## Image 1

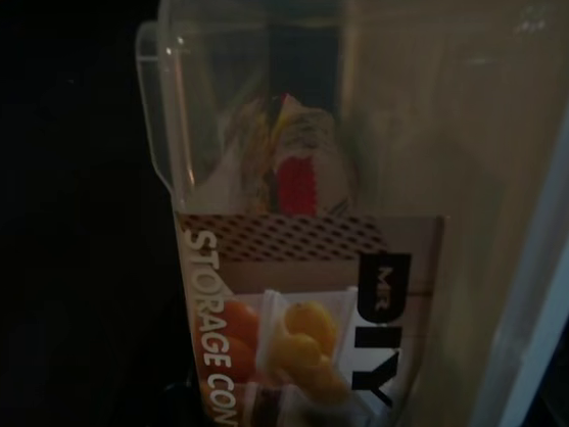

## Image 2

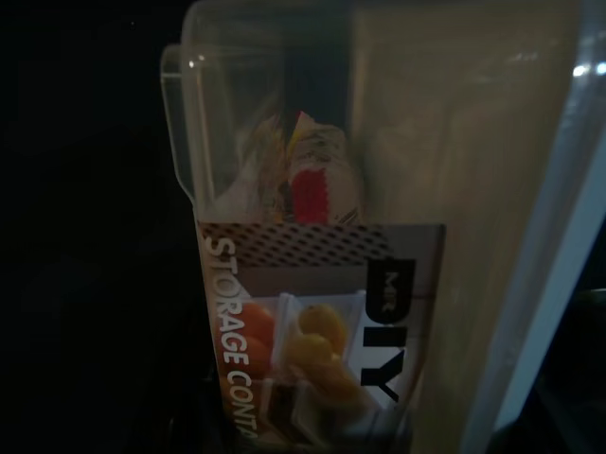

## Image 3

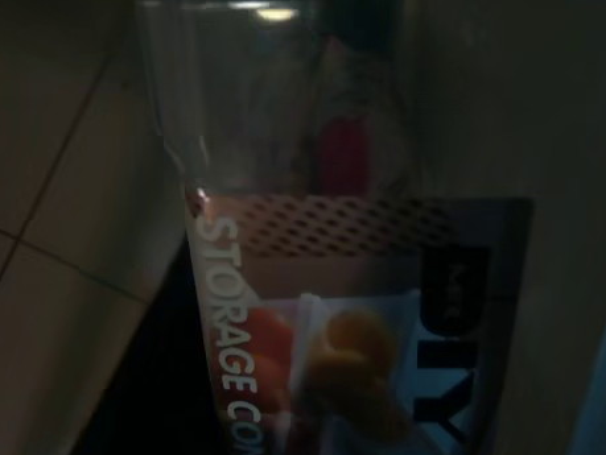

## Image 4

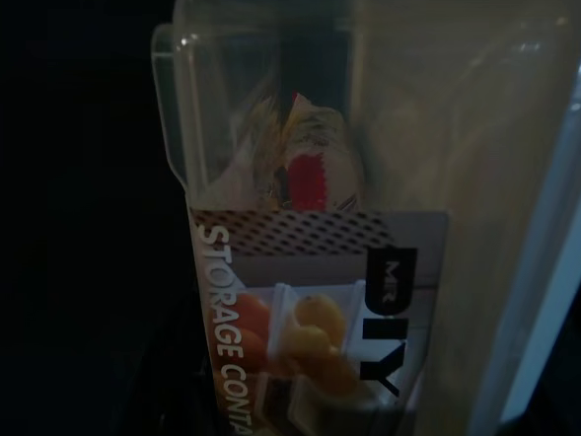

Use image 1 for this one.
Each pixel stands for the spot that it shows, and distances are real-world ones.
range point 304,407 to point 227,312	2 centimeters
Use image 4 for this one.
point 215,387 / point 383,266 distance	3 centimeters
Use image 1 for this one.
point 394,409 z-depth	6 centimeters
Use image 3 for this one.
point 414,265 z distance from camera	6 centimeters
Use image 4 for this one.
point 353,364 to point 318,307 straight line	1 centimeter
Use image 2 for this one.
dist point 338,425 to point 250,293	3 centimeters
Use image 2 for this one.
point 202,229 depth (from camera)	6 centimeters
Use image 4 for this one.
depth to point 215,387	7 centimeters
